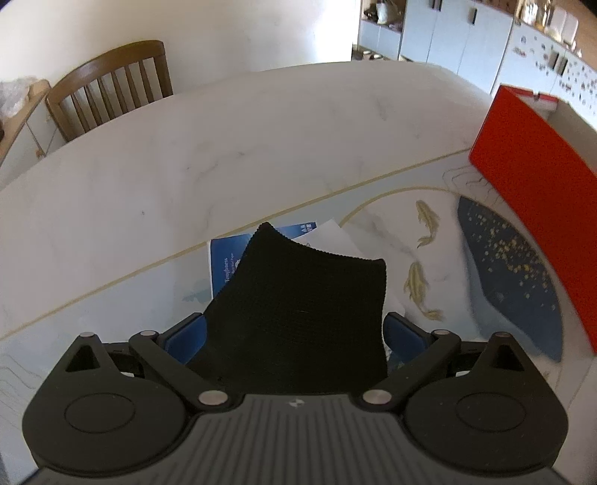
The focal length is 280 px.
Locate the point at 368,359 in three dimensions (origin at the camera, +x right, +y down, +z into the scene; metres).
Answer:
(0.036, 0.056, 0.131)

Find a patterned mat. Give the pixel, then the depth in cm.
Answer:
(485, 261), 20.2 cm

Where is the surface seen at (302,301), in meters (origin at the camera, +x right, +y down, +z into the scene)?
(0.003, 0.028, 0.145)

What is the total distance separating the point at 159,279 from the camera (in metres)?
0.20

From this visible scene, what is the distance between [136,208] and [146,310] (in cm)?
10.8

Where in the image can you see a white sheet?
(332, 239)

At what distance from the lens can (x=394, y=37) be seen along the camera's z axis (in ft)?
6.33

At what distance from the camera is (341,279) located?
0.15m

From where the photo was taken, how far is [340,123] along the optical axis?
30.3cm

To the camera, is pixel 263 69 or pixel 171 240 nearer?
pixel 171 240

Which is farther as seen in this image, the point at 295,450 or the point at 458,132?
the point at 458,132

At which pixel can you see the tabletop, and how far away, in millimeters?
[187, 157], 272 millimeters

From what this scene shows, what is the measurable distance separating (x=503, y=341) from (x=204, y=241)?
0.21 meters

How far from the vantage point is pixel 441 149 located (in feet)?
0.93

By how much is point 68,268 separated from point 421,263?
313 mm

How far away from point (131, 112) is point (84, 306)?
31.6 centimetres

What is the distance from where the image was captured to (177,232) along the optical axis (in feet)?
0.72

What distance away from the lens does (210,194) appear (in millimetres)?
241

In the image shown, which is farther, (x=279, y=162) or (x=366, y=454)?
(x=279, y=162)

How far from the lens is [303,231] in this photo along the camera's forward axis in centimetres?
17.4

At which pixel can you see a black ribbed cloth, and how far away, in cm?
(299, 299), 14.6 cm

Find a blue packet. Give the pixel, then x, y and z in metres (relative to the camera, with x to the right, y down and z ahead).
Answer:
(224, 269), at (-0.045, 0.013, 0.170)
